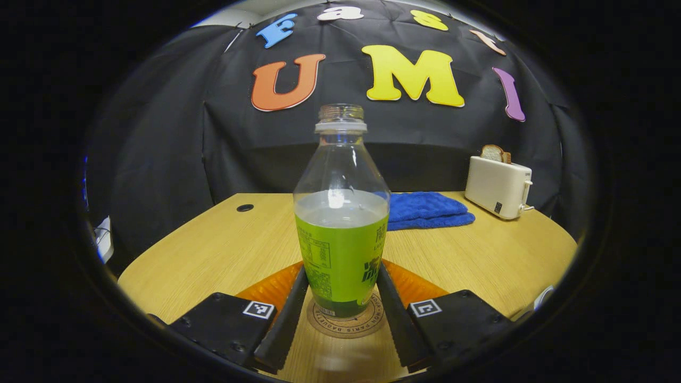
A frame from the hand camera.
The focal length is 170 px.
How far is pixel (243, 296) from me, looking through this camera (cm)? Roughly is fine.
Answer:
It's roughly 8 centimetres from the lens.
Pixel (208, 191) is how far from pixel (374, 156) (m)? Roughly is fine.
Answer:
I get 0.70 metres.
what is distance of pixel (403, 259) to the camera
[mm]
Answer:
About 228 millimetres.
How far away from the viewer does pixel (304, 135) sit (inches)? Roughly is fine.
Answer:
I'd say 20 inches.
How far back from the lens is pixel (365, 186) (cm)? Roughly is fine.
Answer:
The depth is 9 centimetres.
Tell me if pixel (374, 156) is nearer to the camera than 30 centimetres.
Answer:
No
